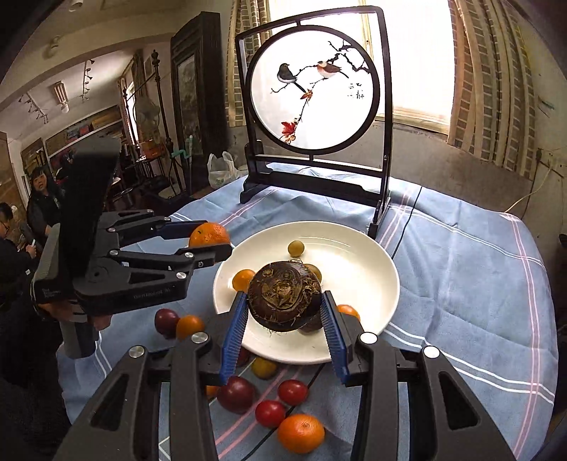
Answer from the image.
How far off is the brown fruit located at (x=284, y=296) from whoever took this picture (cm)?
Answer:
Estimated at 11.1cm.
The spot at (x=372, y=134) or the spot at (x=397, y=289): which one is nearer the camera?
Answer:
The spot at (x=397, y=289), it seems.
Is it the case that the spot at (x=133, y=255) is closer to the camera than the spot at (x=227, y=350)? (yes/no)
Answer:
No.
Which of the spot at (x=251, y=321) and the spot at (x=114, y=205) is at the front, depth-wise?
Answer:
Going with the spot at (x=251, y=321).
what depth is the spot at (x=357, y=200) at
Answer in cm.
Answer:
Approximately 44.6cm.
